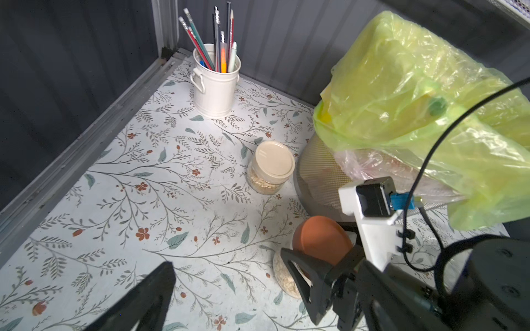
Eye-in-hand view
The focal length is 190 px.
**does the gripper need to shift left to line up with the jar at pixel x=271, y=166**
no

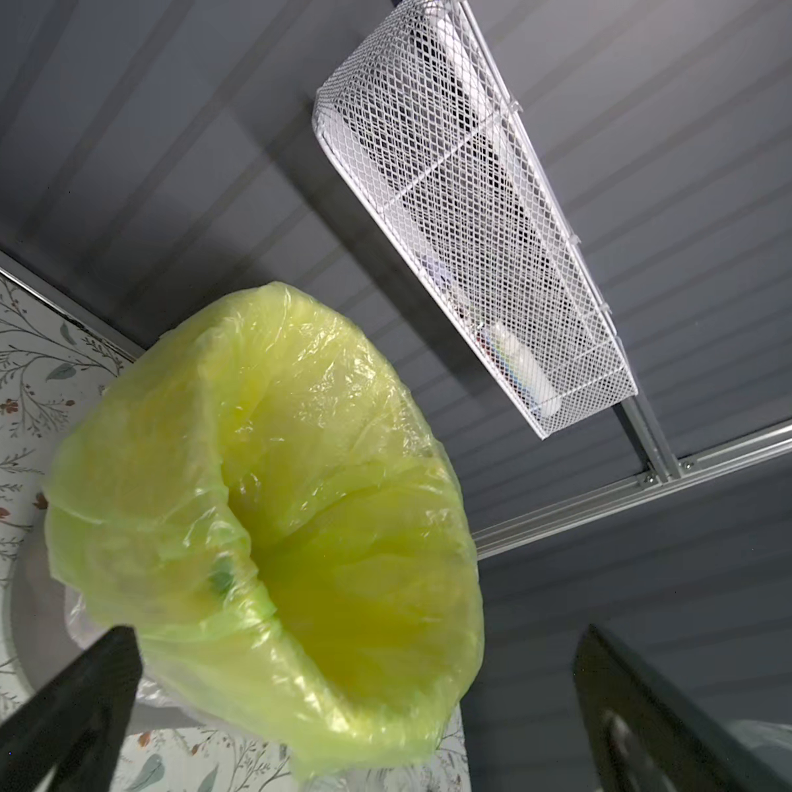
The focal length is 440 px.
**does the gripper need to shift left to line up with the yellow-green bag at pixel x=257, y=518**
yes

